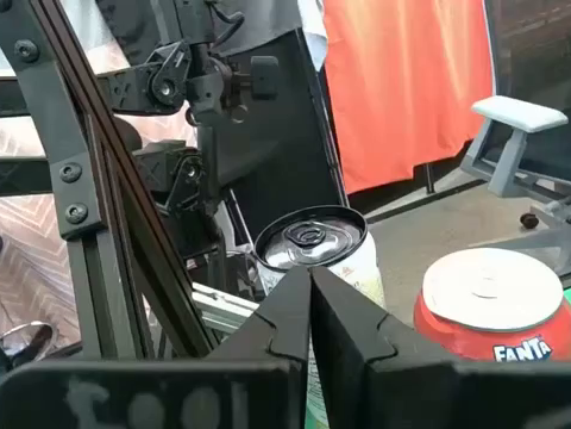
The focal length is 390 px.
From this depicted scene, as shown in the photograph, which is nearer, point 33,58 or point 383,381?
point 383,381

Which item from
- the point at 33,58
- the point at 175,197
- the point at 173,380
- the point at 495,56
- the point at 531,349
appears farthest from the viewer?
the point at 495,56

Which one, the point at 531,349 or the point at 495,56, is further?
the point at 495,56

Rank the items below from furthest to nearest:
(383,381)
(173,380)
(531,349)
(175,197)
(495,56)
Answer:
(495,56) → (175,197) → (531,349) → (383,381) → (173,380)

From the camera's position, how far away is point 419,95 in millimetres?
1750

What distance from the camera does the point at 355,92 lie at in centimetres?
167.8

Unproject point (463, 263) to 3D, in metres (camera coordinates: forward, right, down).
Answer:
(0.185, 0.084, 0.023)

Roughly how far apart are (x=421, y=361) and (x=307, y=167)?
1.06 metres

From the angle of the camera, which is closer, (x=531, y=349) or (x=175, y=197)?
(x=531, y=349)

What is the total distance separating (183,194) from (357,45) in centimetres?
139.0

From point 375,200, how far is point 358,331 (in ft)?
6.26

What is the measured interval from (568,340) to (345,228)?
0.330 feet

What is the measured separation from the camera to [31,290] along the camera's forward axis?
1.63 m

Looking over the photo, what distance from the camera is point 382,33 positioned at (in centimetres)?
161.4

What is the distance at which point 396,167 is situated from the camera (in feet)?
6.09

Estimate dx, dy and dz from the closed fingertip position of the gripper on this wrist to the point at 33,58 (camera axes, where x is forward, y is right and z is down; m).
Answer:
(0.068, -0.126, -0.092)

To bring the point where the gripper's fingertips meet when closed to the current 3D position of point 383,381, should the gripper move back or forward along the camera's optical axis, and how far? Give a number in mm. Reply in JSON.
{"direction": "back", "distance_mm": 55}

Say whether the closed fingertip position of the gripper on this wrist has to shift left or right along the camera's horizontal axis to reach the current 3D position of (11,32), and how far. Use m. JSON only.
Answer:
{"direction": "left", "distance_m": 0.135}

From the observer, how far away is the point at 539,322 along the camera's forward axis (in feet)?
0.51

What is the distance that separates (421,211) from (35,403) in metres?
1.87

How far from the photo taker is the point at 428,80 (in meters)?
1.74

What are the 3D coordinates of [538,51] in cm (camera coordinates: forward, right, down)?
(175.8, 113.4, -73.0)

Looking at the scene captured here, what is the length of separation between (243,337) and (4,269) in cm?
192.3

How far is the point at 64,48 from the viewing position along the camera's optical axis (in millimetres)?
183

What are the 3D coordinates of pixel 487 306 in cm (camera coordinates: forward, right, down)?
(16.4, 8.4, 3.9)

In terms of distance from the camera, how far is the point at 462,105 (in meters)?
1.79

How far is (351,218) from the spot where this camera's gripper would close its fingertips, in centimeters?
8.0
